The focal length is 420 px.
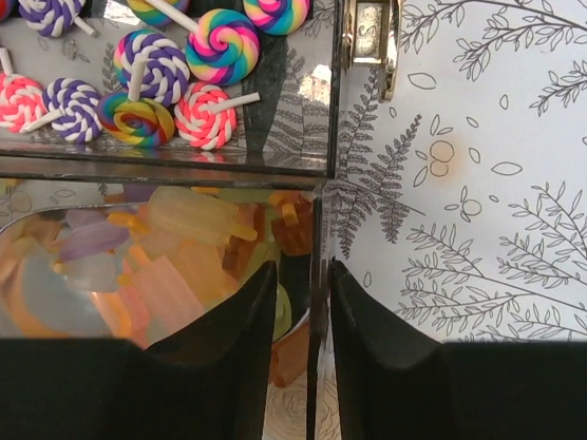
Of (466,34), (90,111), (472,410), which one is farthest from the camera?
(90,111)

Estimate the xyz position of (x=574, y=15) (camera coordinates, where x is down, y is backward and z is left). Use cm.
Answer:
(-7.0, -13.8, -9.7)

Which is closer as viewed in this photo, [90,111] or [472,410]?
[472,410]

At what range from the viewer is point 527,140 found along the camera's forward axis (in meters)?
0.147

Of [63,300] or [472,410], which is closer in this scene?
[472,410]

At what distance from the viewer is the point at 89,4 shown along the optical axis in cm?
16.3

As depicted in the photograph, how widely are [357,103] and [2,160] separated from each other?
11.5cm

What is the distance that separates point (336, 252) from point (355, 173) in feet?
0.106

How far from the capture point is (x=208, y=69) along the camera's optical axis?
0.151m

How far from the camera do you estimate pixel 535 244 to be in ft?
0.505

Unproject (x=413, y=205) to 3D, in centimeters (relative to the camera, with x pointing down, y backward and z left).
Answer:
(-0.6, -15.8, -4.6)

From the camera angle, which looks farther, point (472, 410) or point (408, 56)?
point (408, 56)

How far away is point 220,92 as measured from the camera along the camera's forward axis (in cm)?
15.9

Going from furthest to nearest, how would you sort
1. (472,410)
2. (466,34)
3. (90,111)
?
(90,111), (466,34), (472,410)

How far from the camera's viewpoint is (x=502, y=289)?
6.26 inches

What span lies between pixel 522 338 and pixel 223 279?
119 mm

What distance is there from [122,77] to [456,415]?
0.535 feet

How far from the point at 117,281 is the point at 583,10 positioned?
0.188 metres

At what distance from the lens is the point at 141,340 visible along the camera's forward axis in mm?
155

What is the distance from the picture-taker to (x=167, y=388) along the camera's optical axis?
4.6 centimetres

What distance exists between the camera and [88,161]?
0.367 feet

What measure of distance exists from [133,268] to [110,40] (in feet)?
0.298

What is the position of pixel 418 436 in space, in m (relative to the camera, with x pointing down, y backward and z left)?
(0.023, -0.044, -0.014)
